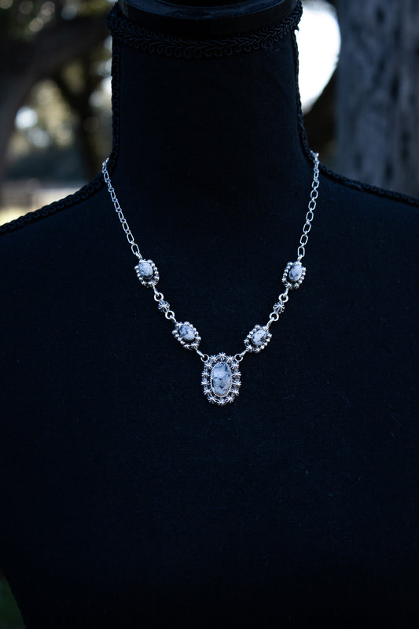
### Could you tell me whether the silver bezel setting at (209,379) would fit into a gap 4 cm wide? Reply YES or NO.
YES.

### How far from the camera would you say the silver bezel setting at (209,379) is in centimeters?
62.7 cm.

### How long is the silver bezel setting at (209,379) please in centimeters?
3.3 cm.

